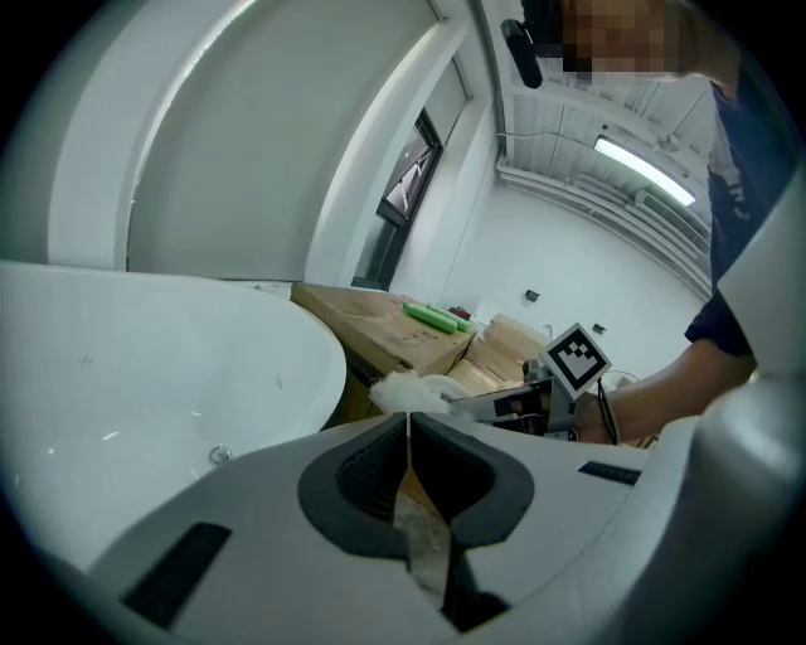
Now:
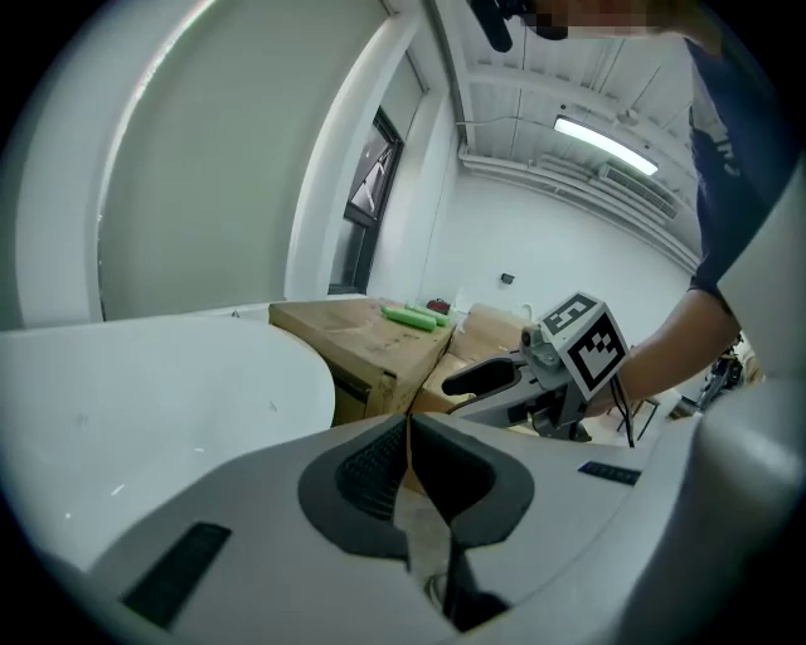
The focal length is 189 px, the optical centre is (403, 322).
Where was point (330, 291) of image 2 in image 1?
[354, 283]
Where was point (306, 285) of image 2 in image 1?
[329, 272]
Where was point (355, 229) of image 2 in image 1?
[386, 227]
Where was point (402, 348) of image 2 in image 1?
[420, 344]
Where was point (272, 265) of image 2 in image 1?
[301, 247]
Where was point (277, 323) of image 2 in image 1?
[298, 300]
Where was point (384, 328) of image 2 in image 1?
[404, 323]
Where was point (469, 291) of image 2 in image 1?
[492, 303]
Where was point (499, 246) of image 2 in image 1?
[527, 262]
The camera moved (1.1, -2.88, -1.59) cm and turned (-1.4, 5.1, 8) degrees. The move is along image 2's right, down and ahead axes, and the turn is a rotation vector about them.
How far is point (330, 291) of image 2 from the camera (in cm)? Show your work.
Match in image 1: (354, 283)
Lens distortion: small
Without the rotation = (354, 283) rotated by (1.4, -5.1, -8) degrees = (330, 286)
Parallax in y = 286 − 291 = -5 px, too small to triangulate
Depth by eye ≈ 135.2 cm
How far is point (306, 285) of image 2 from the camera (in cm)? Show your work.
Match in image 1: (329, 272)
Lens distortion: small
Without the rotation = (329, 272) rotated by (1.4, -5.1, -8) degrees = (301, 277)
Parallax in y = 277 − 285 = -8 px, too small to triangulate
Depth by eye ≈ 82.6 cm
